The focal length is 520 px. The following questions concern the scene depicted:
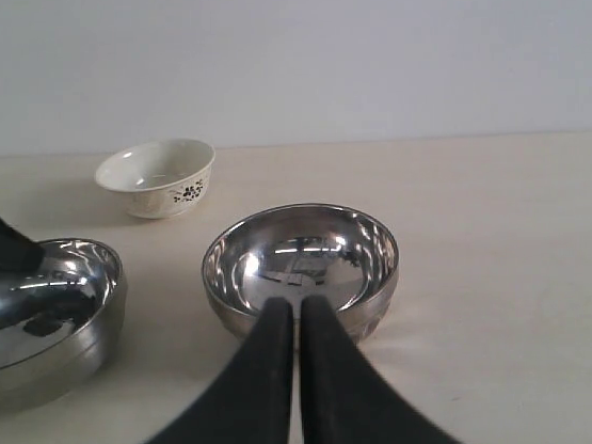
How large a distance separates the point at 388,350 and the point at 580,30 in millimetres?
460

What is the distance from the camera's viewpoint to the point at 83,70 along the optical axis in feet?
2.22

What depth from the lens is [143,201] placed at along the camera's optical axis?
528 mm

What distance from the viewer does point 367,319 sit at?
0.34 meters

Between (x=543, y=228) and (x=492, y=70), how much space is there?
0.24m

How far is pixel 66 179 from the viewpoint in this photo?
682 mm

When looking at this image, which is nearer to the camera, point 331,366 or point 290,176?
point 331,366

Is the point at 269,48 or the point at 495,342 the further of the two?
the point at 269,48

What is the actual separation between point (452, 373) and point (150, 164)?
0.41 metres

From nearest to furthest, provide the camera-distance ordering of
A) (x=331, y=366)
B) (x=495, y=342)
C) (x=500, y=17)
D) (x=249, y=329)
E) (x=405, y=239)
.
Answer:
1. (x=331, y=366)
2. (x=249, y=329)
3. (x=495, y=342)
4. (x=405, y=239)
5. (x=500, y=17)

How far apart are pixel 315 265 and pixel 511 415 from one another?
162 millimetres

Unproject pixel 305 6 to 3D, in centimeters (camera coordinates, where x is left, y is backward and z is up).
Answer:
(-1.1, -60.7, 25.2)

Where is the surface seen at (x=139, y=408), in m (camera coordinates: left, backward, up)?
(0.103, -0.358, -0.122)

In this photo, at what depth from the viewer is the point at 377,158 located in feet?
2.14

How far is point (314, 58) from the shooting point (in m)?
0.64

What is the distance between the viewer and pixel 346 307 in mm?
355

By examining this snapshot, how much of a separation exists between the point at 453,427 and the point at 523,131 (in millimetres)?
468

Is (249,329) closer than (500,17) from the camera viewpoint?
Yes

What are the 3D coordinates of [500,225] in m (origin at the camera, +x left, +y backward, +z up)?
(-0.194, -0.499, -0.003)

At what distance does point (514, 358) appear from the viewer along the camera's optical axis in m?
0.36

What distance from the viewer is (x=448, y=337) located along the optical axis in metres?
0.38

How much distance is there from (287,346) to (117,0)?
2.086 ft

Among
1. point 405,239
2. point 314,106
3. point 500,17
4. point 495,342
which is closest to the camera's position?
point 495,342
